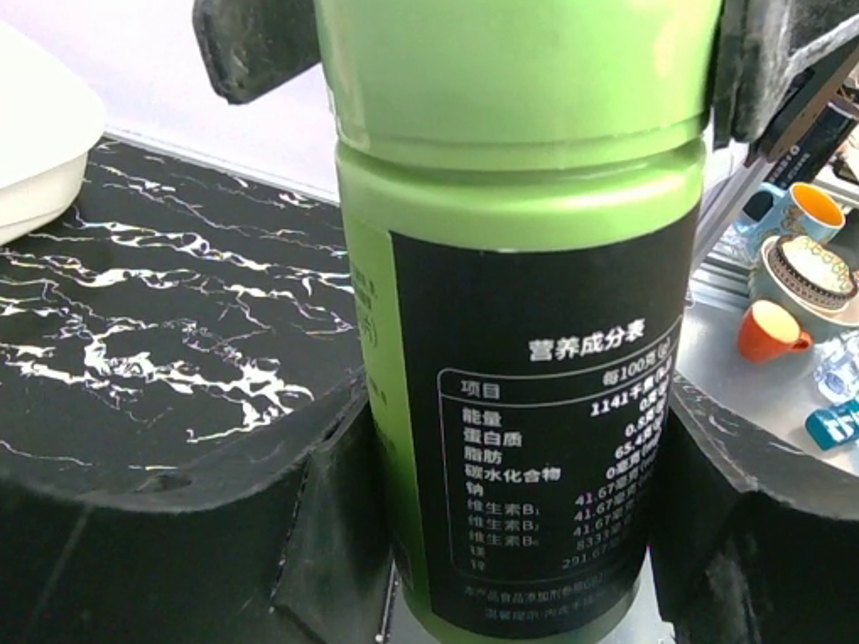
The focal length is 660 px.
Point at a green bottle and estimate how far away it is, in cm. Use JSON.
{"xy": [518, 100], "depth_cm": 6.4}
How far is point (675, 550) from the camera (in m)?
0.106
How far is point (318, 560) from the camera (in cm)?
8.6
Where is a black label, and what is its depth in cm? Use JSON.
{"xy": [542, 353], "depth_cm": 8.0}
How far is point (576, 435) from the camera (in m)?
0.088
